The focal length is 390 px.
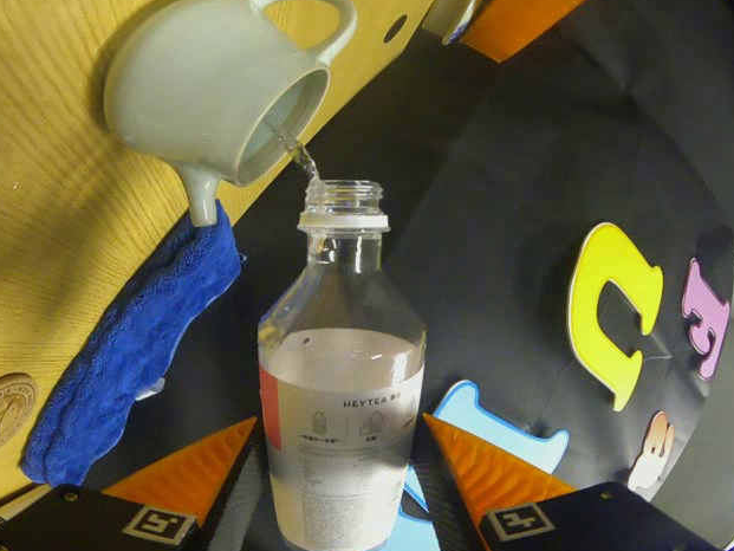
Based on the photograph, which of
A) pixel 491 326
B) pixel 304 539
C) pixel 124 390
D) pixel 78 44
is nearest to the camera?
pixel 78 44

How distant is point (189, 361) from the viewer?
14.68 inches

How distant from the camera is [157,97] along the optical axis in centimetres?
9.8

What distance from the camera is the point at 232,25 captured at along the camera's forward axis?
0.315 feet

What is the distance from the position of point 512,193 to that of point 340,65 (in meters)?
0.328

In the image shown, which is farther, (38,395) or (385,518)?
(38,395)

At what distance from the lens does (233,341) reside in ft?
1.279

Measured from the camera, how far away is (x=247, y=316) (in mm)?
400

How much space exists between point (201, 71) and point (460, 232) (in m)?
0.427

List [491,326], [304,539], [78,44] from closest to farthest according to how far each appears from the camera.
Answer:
[78,44] < [304,539] < [491,326]

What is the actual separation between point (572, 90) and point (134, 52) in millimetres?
681

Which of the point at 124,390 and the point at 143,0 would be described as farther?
the point at 124,390

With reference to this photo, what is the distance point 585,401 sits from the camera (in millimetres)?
508

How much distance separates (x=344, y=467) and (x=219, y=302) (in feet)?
1.090

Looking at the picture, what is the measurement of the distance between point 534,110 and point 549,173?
0.394ft

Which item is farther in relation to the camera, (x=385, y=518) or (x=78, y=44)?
(x=385, y=518)

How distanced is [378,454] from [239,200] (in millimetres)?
354

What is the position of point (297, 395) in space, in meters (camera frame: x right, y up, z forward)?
(-0.020, -0.040, 0.102)

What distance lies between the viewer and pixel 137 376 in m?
0.276

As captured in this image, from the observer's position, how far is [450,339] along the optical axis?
1.482 feet

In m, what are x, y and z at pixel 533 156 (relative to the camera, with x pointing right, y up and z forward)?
(0.276, 0.214, 0.541)

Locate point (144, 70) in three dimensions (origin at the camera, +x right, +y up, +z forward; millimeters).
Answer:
(-73, 78, 91)

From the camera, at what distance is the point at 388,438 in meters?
0.109
